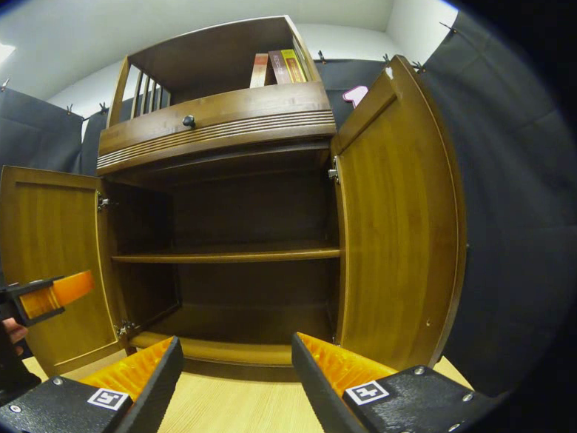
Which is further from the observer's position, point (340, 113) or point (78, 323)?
point (340, 113)

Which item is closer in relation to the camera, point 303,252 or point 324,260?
point 303,252

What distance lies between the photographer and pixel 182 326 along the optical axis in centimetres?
61.3

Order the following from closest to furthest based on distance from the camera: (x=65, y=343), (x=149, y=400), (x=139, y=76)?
1. (x=149, y=400)
2. (x=65, y=343)
3. (x=139, y=76)

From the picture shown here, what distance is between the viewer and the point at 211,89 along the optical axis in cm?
89.0

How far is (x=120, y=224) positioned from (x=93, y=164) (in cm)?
87.9

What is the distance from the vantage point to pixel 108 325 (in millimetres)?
419

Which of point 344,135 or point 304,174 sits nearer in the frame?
point 344,135

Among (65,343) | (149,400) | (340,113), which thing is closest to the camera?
(149,400)

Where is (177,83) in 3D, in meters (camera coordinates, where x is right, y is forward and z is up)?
(-0.440, 0.817, 0.692)

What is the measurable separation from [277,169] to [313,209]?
233 millimetres

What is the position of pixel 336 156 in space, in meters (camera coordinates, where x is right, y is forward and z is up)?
(0.087, 0.398, 0.117)

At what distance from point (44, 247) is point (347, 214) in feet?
1.956

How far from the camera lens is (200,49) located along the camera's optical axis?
2.058 ft

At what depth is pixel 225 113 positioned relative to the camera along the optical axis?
447 mm

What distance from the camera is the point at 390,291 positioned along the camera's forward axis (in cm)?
22.8

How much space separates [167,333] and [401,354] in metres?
0.643

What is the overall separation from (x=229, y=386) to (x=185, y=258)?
0.387m

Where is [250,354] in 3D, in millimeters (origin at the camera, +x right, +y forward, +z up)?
(-69, 466, -368)

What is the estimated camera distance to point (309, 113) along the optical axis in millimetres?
434

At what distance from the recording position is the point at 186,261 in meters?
0.427

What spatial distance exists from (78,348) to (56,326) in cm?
9.6

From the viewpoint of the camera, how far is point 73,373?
30.8 cm
